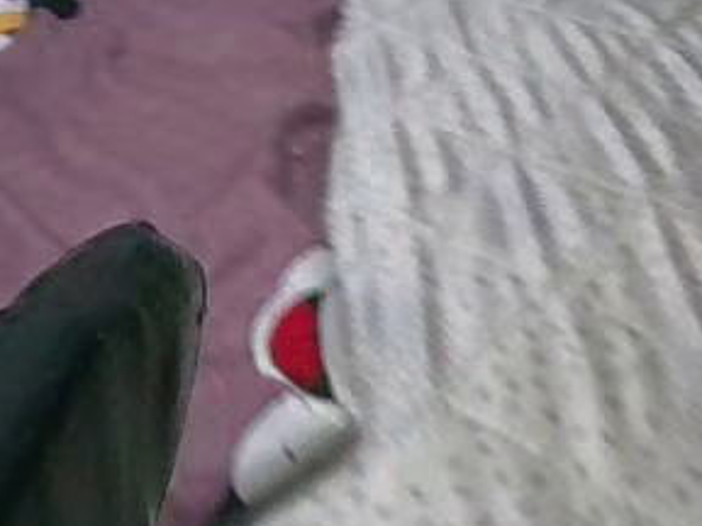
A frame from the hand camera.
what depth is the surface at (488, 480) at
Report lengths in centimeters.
About 43.0 centimeters from the camera.
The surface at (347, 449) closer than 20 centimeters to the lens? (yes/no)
No
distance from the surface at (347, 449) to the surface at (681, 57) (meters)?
My estimate is 0.424 meters.
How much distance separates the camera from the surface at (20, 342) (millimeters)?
The camera is 74 millimeters from the surface at (20, 342).
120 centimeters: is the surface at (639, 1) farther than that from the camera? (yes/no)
No
